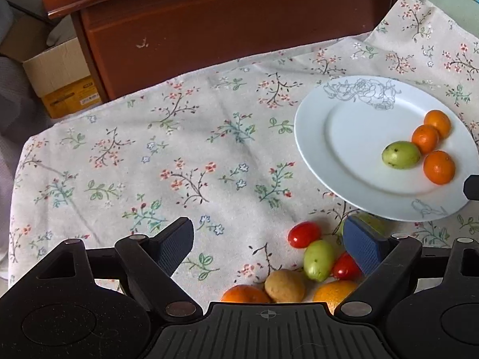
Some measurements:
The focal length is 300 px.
The floral cloth at pixel (202,146) has a depth from the camera of 0.29 m.
The green fruit at pixel (399,155) appears at a camera distance of 0.25 m.
